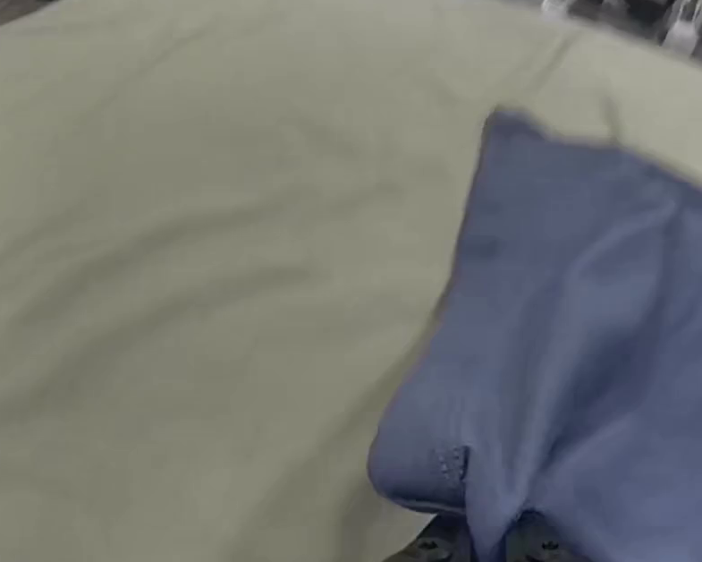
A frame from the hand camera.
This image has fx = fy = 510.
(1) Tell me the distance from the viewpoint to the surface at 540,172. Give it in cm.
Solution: around 36.5 centimetres
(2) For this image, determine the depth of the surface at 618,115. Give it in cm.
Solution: around 49.5 centimetres
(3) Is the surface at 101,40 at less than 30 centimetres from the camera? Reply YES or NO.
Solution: NO
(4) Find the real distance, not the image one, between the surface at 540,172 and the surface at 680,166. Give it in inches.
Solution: around 7.5 inches
